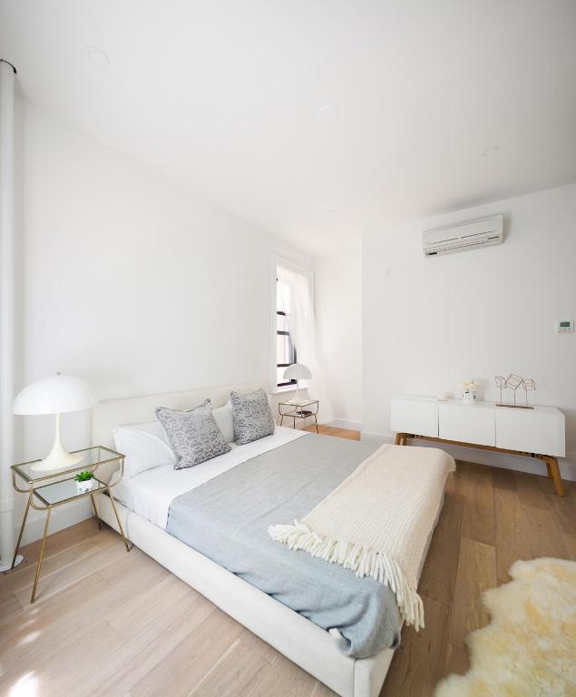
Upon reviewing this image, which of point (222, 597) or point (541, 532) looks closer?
point (222, 597)

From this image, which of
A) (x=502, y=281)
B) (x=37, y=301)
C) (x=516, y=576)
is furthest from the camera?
(x=502, y=281)

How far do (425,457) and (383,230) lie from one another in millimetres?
2944

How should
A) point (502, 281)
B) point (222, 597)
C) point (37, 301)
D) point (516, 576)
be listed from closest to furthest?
1. point (222, 597)
2. point (516, 576)
3. point (37, 301)
4. point (502, 281)

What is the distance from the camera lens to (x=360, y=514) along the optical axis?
5.00 ft

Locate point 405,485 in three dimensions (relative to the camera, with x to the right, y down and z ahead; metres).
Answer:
(0.72, 0.83, 1.84)

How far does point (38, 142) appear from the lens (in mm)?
2029

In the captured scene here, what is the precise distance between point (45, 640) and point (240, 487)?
104 cm

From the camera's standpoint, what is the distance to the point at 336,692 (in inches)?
42.9

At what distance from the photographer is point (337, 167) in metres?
2.63

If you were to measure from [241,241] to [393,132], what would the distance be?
77.7 inches

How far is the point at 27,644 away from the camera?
132 centimetres

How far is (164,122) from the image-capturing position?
2.12m

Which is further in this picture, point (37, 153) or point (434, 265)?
point (434, 265)

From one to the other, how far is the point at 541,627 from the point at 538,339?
2599mm

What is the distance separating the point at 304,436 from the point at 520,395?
230 cm

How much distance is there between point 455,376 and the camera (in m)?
3.49

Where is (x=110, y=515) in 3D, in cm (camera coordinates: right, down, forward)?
(-123, 116, 209)

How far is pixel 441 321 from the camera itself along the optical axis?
141 inches

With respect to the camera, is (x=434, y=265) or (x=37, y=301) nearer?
(x=37, y=301)

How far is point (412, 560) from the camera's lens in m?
1.26

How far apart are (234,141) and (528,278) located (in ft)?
10.3

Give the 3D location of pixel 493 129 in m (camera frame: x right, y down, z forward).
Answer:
(1.49, -1.60, 2.20)
